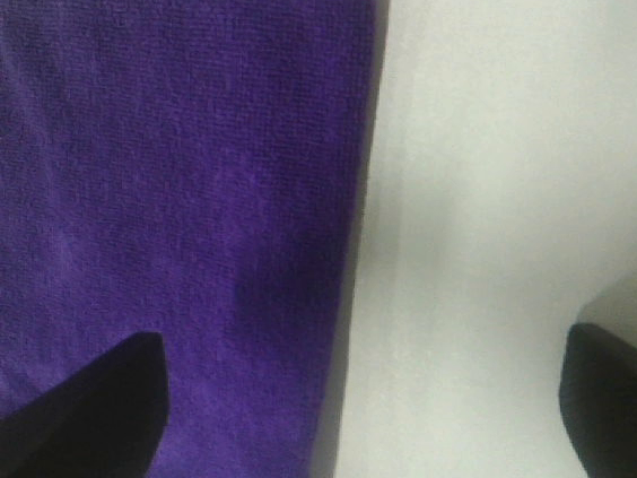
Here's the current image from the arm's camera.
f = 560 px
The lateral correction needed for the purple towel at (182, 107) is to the left.
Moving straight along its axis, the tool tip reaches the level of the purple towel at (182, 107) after 0.037 meters.
